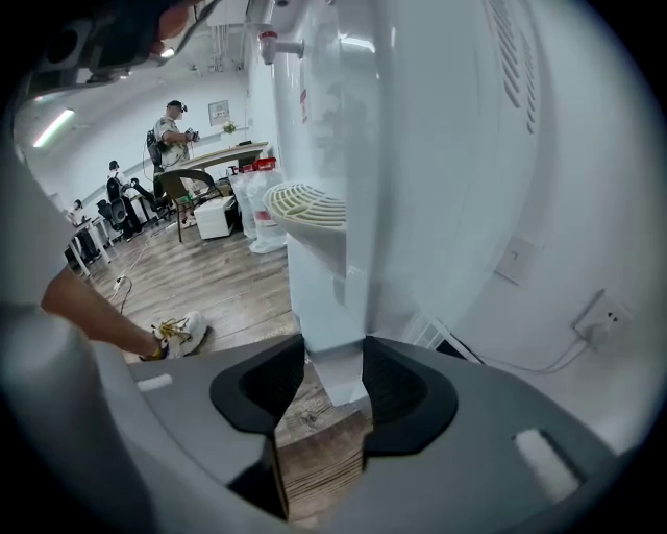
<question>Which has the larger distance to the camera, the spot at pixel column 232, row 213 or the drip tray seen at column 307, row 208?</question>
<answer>The spot at pixel column 232, row 213 sits farther back.</answer>
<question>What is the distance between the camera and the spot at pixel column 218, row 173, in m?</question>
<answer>Somewhere near 2.730 m.</answer>
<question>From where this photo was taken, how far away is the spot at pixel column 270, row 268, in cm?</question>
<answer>Roughly 76.9 cm.</answer>
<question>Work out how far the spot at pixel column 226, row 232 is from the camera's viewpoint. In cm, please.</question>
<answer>It's about 110.0 cm away.</answer>
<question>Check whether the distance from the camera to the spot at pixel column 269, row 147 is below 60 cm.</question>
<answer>No.</answer>
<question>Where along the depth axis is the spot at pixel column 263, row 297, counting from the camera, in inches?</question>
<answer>Its depth is about 24.0 in.</answer>
